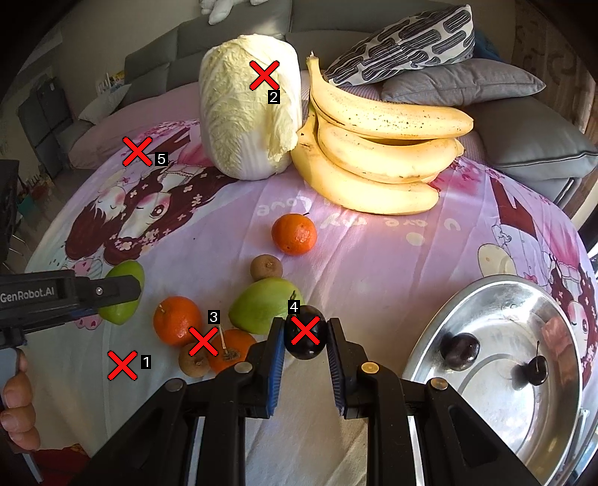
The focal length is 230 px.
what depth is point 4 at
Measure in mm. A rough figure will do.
Around 110 millimetres
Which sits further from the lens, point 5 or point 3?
Point 5
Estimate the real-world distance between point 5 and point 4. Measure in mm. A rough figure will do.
Around 508 millimetres
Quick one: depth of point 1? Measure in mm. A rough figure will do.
Around 146 millimetres
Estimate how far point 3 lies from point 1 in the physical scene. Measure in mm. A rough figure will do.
Around 94 millimetres
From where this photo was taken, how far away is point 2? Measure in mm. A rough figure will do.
Around 139 millimetres
